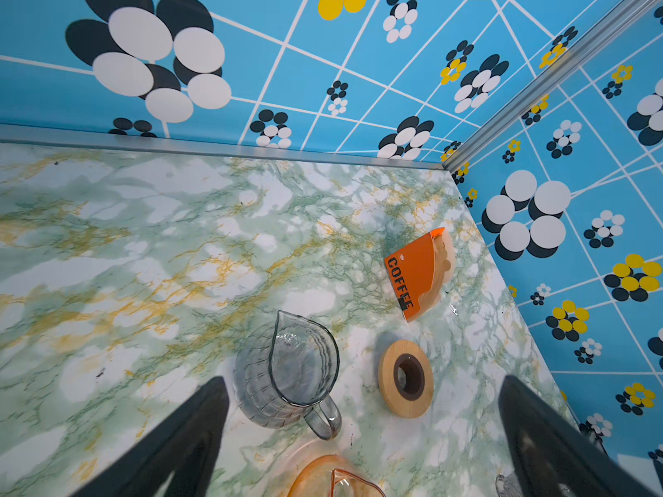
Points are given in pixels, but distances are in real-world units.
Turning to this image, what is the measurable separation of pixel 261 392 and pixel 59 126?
404mm

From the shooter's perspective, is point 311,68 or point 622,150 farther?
point 622,150

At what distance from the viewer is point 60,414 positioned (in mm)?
283

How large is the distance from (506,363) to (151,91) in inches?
30.40

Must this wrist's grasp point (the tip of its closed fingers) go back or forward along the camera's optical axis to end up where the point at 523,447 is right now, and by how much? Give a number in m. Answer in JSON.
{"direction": "back", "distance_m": 0.018}

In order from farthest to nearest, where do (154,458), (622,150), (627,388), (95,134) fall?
(627,388) > (622,150) > (95,134) > (154,458)

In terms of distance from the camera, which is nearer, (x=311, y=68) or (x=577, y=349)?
(x=311, y=68)

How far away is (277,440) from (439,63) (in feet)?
1.987

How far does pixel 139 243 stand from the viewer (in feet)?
1.176

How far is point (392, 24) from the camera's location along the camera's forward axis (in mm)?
389

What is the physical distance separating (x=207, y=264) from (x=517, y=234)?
0.742m

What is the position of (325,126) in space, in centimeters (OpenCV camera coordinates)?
(-0.8, -22.4, 53.5)

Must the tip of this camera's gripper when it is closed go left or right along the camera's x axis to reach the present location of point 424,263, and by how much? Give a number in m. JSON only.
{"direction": "right", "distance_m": 0.146}

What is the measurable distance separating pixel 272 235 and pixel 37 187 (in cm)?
25.5

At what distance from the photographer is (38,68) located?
0.325m

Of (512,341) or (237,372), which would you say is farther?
(512,341)

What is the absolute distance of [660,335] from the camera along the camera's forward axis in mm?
506

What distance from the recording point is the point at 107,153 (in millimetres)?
381

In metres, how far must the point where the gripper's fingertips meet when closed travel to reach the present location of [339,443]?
0.334

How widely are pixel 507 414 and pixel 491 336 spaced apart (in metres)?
0.594

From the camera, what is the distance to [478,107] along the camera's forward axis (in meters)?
0.631

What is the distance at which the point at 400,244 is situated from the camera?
0.569 m

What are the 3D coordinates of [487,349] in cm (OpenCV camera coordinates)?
(32.9, 19.7, 56.5)

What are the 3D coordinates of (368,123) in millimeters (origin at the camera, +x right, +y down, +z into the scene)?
(80, -247, 563)

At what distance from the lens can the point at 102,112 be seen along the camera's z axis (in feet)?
1.270

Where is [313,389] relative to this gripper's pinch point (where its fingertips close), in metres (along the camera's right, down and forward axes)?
(-0.029, 0.120, 0.270)

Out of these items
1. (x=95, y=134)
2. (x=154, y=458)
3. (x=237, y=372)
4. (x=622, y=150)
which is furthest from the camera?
(x=622, y=150)
